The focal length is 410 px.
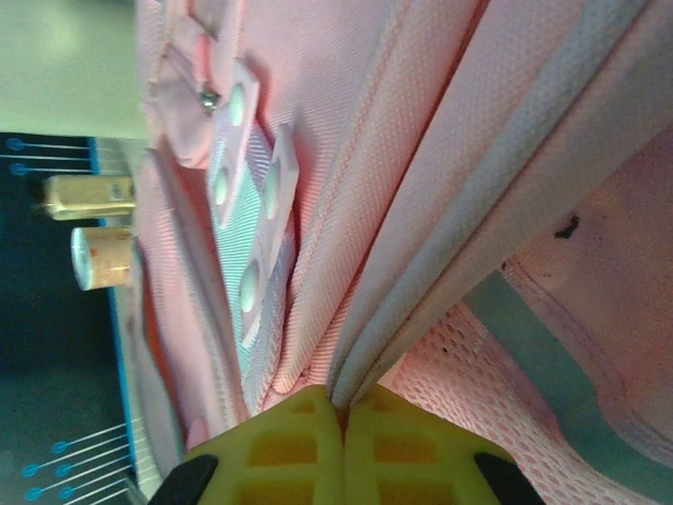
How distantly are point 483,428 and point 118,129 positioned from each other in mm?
414

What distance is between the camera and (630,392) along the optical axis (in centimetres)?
8.3

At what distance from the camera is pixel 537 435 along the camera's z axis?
0.093m

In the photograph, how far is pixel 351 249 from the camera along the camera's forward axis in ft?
0.297

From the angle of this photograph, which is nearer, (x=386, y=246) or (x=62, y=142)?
(x=386, y=246)

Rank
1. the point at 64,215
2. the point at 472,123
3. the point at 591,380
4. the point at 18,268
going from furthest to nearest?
1. the point at 18,268
2. the point at 64,215
3. the point at 591,380
4. the point at 472,123

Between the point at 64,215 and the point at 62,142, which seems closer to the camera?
the point at 64,215

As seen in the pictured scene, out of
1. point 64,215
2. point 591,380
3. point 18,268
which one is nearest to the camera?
point 591,380

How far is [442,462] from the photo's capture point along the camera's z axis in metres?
0.061

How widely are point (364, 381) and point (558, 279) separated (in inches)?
1.90

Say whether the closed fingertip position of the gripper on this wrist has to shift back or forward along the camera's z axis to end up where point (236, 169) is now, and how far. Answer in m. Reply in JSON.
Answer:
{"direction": "forward", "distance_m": 0.063}

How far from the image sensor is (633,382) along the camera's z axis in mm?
82

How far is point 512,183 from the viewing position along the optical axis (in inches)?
2.46

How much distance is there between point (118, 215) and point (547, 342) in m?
0.523

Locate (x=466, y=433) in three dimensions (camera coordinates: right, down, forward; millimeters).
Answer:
(22, 30, 69)

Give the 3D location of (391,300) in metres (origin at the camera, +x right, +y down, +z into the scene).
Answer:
(0.010, 0.008, 0.076)

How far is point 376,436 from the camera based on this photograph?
0.070m

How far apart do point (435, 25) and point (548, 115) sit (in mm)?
27

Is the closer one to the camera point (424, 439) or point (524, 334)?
point (424, 439)

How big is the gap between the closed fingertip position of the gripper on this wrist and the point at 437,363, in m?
0.030

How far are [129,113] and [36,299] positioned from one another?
400 mm

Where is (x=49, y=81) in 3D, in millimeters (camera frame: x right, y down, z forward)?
(-237, -144, 335)

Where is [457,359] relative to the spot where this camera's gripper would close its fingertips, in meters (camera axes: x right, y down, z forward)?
(0.029, -0.008, 0.012)

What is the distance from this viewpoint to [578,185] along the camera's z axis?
63 mm

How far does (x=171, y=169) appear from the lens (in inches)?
8.95

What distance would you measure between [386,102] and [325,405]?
0.059 metres

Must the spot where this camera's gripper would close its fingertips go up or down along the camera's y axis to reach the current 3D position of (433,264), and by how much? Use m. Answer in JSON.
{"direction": "up", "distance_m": 0.033}
